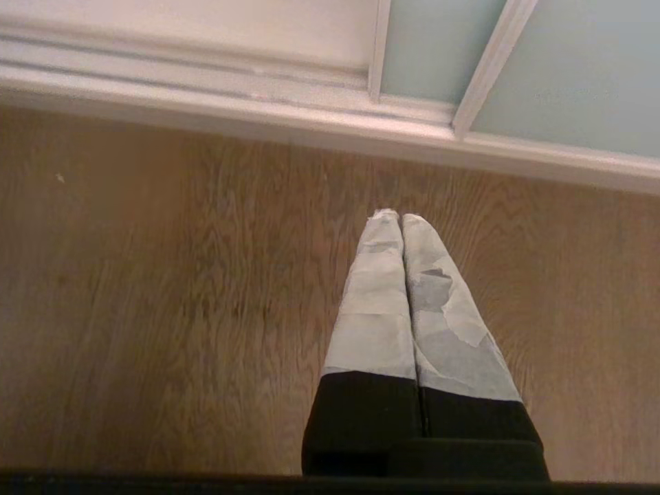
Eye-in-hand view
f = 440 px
### the depth at the door located at (637, 76)? Use centimeters. Just the number.
46.6

### Measure the straight-line distance from pixel (311, 62) to the door located at (637, 76). Use centimeters. Just the number.
44.4

### Are the camera and pixel (311, 62) separated by more than 40 cm? Write 1 for yes and 0 for no.
1

### Estimate the distance from the camera to pixel (639, 383). Use centimeters. Just the number.
65.1

